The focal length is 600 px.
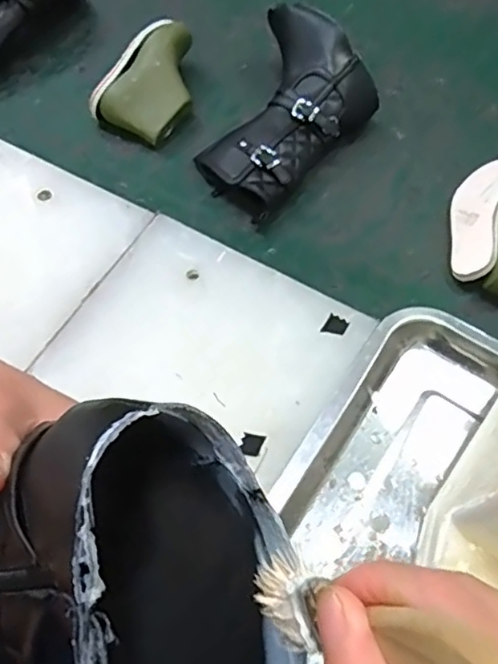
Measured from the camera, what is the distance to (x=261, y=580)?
0.708 feet

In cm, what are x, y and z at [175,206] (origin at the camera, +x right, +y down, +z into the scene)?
(-6.9, -11.8, 56.8)

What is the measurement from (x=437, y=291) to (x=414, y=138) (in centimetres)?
18.3

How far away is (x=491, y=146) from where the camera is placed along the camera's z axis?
60.2cm

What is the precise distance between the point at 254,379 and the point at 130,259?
144 millimetres

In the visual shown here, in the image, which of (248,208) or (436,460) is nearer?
(436,460)

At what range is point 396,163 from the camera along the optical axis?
600 millimetres

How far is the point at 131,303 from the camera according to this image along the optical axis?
0.46m

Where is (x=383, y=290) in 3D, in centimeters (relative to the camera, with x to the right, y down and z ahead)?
(11.8, -3.7, 52.5)

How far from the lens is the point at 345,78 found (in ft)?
1.90

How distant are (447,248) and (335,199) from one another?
0.377 feet

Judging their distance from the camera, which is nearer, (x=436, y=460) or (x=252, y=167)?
(x=436, y=460)

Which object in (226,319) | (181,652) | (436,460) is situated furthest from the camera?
(226,319)

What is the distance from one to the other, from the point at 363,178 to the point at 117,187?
0.783 feet

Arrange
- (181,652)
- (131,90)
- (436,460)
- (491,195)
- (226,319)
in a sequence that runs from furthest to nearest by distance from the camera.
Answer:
(131,90) → (491,195) → (226,319) → (436,460) → (181,652)

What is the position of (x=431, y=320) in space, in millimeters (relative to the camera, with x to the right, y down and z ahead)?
(134, -8, 439)

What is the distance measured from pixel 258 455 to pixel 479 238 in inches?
10.98

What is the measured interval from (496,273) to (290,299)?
180mm

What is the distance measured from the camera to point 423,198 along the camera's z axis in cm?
57.6

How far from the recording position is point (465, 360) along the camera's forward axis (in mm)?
447

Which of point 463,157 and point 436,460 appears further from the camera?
point 463,157

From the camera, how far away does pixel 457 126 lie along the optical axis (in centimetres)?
61.8

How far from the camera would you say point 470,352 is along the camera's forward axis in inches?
17.44
